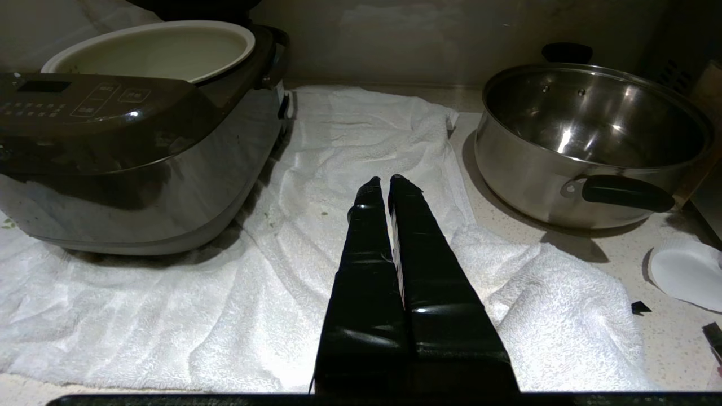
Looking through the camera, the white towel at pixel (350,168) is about 51.8 cm away.
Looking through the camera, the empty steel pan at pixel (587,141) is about 52.3 cm away.
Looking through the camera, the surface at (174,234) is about 35.4 cm away.
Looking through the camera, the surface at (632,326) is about 29.5 cm away.
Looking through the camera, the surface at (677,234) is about 46.1 cm away.
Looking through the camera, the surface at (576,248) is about 44.7 cm away.
